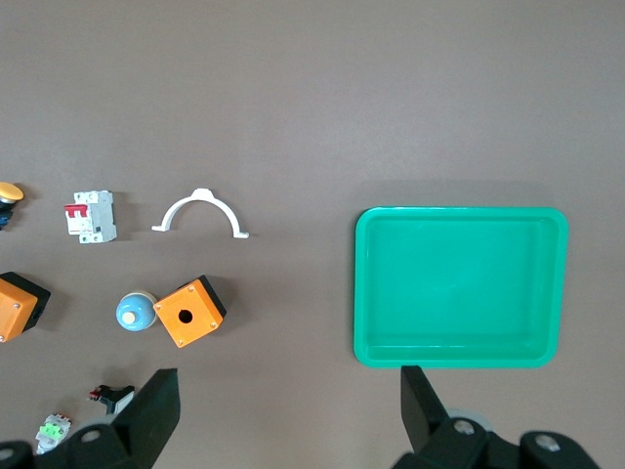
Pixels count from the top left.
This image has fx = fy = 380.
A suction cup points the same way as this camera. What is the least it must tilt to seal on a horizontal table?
8°
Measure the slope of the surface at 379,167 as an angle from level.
0°
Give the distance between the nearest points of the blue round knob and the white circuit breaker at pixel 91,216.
91 mm
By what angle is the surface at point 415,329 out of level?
0°
